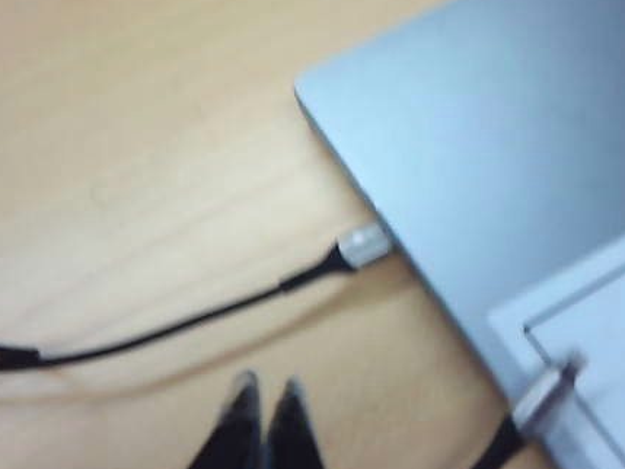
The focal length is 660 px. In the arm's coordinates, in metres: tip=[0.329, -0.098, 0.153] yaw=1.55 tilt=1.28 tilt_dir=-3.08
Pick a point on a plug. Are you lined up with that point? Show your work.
Plug: at (362, 246)
Going straight down, the gripper lands: below the picture
Gap right in the picture ≈ -0.005 m
Gap up in the picture ≈ 0.094 m
Picture right, in the arm's axes = (cos(yaw), sin(yaw)) = (cos(1.55), sin(1.55)) = (0.021, 1.000)
Picture up, in the arm's axes = (-sin(yaw), cos(yaw)) = (-1.000, 0.021)
Move = gap right × picture right + gap up × picture up = -0.005 × (0.021, 1.000) + 0.094 × (-1.000, 0.021) = (-0.094, -0.003) m
Target = tip + move = (0.329, -0.098) + (-0.094, -0.003) = (0.235, -0.101) m
Distance to move = √((-0.094)² + (-0.003)²) = 0.094 m
Lined up (within 0.02 m)? 0.094 ≥ 0.02, so no
